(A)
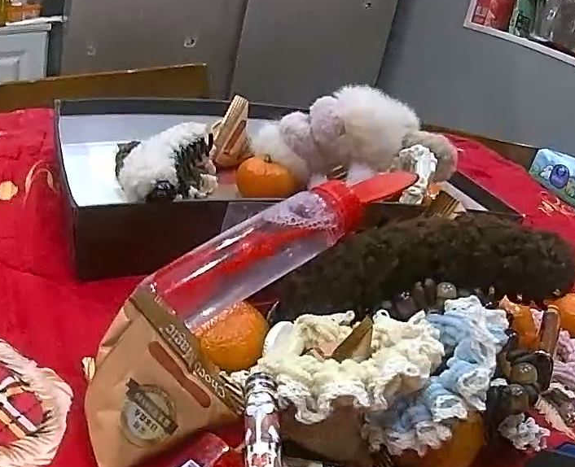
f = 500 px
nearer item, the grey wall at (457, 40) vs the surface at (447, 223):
the surface at (447, 223)
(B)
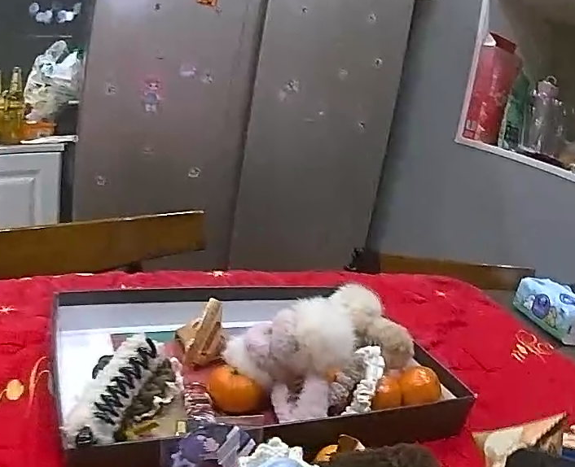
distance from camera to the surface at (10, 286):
0.53m
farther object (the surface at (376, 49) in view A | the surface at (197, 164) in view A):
the surface at (376, 49) in view A
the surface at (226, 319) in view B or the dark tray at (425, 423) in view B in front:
the dark tray at (425, 423) in view B
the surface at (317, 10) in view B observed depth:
1.39m
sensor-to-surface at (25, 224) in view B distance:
1.62m
